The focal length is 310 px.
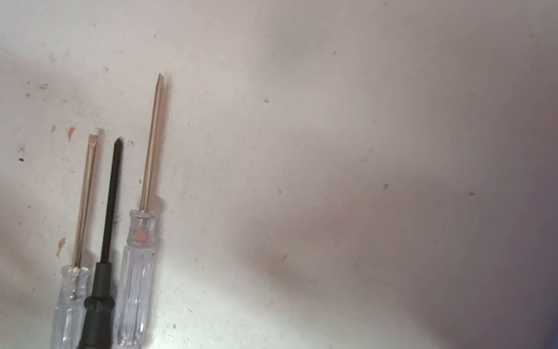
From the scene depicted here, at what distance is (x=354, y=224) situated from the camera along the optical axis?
0.164 metres

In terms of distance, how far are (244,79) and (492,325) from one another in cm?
15.9

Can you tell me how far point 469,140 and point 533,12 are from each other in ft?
0.201

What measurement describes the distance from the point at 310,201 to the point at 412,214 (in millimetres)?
47

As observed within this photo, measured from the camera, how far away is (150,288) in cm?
15.3

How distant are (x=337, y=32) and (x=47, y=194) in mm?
184

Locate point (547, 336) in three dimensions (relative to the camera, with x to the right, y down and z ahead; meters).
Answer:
(0.112, 0.066, 0.163)

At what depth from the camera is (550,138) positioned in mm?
174

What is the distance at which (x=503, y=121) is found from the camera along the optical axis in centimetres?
17.4

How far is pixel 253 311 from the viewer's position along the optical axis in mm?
155

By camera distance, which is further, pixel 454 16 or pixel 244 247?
pixel 454 16

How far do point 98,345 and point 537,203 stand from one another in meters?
0.215

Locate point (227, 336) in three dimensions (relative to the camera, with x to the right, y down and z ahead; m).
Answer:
(-0.027, 0.079, 0.152)

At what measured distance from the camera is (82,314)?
14.1cm

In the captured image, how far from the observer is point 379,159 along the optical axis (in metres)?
0.169

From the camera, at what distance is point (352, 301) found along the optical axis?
15.9cm

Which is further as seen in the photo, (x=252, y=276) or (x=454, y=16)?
(x=454, y=16)

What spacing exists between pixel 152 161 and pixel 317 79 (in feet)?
0.315

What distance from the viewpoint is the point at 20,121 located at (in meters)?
0.160

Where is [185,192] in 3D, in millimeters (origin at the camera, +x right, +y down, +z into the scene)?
(-52, 9, 161)

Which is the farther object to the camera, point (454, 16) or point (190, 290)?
point (454, 16)
